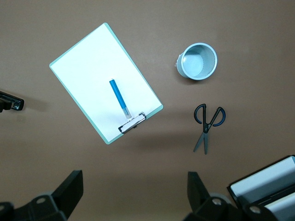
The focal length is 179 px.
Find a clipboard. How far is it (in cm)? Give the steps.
Location: (103, 83)
Edge pixels: (77, 43), (135, 127)
Size in the image = √((135 - 77)² + (127 - 43)²) = 102 px
Actual size ≈ 31.2 cm
Distance = focal length · actual size / size in the image = 179 · 31.2 / 102 = 54.8 cm
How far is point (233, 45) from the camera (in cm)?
52.6
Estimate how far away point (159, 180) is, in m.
0.599
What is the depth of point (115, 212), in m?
0.620
